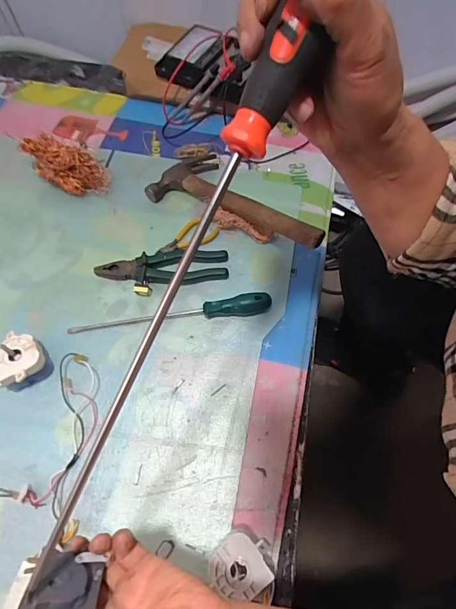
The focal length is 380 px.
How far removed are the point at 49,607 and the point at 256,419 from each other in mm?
296

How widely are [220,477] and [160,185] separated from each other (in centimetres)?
44.1

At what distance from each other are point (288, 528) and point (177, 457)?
0.156 metres

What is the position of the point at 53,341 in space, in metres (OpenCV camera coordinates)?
(-0.241, 0.051, 0.531)

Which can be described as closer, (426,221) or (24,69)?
(426,221)

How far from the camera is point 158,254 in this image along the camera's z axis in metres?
0.581

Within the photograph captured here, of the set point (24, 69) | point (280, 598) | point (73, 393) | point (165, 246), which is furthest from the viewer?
point (24, 69)

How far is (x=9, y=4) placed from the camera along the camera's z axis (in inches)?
28.95

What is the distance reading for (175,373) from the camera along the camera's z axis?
0.516 meters

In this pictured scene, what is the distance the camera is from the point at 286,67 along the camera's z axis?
0.611 feet

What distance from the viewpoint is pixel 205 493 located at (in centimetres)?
45.8

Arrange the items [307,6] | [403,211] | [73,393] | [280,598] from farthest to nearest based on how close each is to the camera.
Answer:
[73,393]
[280,598]
[403,211]
[307,6]

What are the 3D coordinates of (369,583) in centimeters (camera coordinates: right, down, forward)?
(23.9, 47.0, 64.8)

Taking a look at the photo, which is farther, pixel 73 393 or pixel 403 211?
pixel 73 393

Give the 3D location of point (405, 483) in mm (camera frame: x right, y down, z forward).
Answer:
(342, 344, 737)

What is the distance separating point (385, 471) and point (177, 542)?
486 millimetres

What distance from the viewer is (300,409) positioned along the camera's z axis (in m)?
0.502

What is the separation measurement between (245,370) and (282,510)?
17.3 centimetres

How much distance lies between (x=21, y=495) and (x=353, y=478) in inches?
23.23

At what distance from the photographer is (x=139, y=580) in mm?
283

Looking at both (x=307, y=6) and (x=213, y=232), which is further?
(x=213, y=232)

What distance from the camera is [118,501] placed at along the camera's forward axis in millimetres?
459

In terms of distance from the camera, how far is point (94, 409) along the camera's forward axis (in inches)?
19.56
